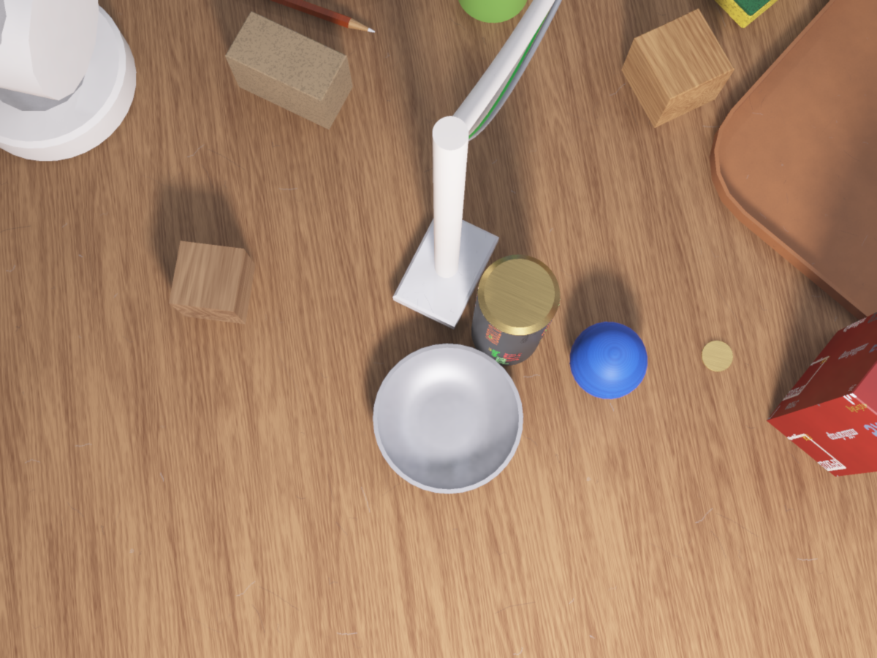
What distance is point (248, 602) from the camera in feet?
2.399

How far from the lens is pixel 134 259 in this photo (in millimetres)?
781

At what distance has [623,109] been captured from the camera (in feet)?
2.640

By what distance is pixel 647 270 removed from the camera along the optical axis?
779 mm

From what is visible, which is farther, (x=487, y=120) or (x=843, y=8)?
(x=843, y=8)

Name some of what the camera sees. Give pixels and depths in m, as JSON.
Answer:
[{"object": "ball", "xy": [608, 360], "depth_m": 0.709}, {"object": "coin", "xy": [717, 356], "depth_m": 0.764}]

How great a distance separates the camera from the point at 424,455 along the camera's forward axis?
2.450 feet

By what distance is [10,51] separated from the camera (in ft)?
2.137

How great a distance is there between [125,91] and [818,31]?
1.829 ft

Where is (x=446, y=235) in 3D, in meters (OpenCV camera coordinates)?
(0.005, -0.061, 0.651)

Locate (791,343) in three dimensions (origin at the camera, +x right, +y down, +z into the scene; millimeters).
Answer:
(271, 11, 768)

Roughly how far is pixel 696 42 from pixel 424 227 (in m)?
0.248

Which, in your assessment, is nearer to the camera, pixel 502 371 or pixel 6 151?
pixel 502 371

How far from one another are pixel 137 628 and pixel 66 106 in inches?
15.58

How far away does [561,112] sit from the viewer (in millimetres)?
804

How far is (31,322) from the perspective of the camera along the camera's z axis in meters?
0.771

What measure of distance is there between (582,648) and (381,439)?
0.210 meters

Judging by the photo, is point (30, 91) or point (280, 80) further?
point (280, 80)
